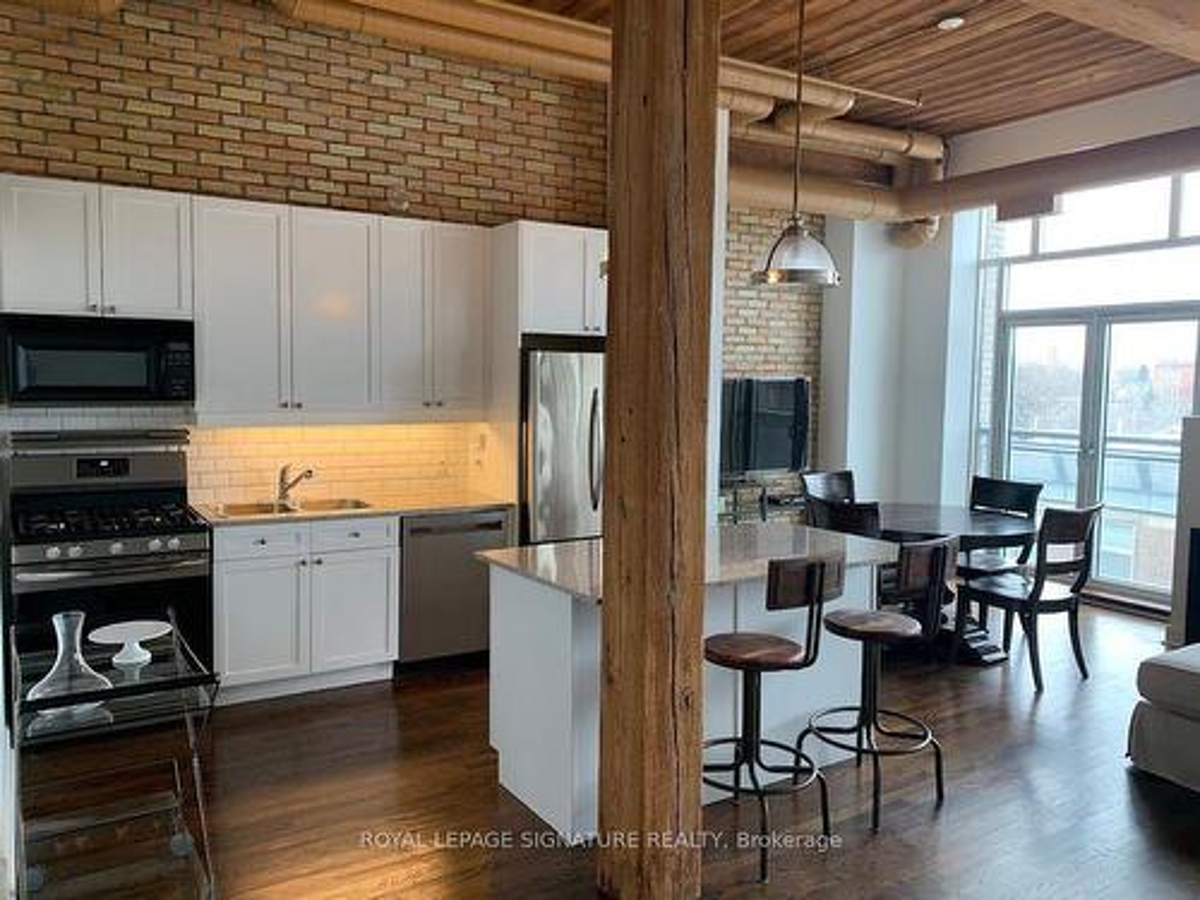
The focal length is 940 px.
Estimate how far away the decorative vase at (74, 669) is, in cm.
302.5
